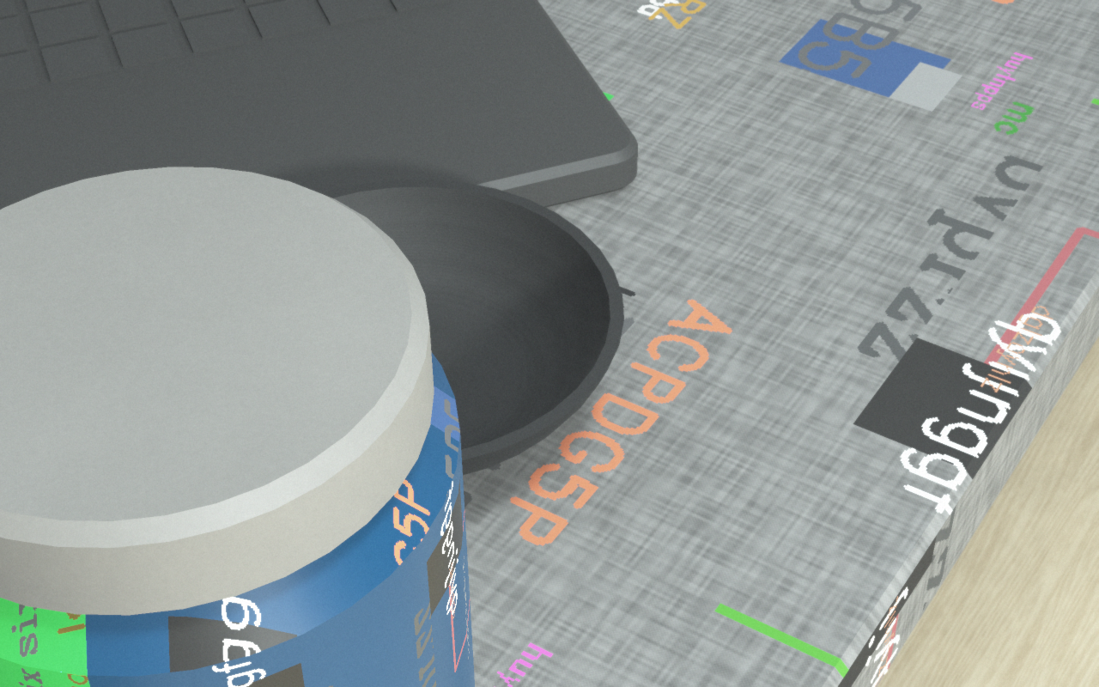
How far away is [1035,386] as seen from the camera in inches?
16.74

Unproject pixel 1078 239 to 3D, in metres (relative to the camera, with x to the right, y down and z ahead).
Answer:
(0.129, -0.026, 0.460)

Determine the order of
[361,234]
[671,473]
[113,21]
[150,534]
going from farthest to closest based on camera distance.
1. [113,21]
2. [671,473]
3. [361,234]
4. [150,534]

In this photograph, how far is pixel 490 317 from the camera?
1.421ft

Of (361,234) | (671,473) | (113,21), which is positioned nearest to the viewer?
(361,234)

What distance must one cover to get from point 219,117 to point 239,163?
2.2 centimetres

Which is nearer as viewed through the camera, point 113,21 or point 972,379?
point 972,379

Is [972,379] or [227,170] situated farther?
[972,379]

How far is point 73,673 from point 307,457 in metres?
0.036

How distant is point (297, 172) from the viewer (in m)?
0.464

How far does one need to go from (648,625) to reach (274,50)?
0.696 feet

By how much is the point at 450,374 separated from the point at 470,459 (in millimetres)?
50

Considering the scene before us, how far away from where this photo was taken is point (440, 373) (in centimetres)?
24.7

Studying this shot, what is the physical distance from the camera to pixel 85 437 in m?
0.211

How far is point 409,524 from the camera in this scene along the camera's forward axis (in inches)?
8.86

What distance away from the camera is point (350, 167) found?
465 millimetres

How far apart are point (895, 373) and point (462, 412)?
99mm

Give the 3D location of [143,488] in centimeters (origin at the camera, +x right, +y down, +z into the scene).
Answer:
(-4.4, 1.6, 20.5)

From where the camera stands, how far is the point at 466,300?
43.7cm

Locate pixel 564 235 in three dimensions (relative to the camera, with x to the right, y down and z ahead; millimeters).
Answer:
(3, -24, 427)

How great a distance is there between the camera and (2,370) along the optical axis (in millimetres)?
219

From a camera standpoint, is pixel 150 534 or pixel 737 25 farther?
pixel 737 25

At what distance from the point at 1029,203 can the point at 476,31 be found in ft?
0.506
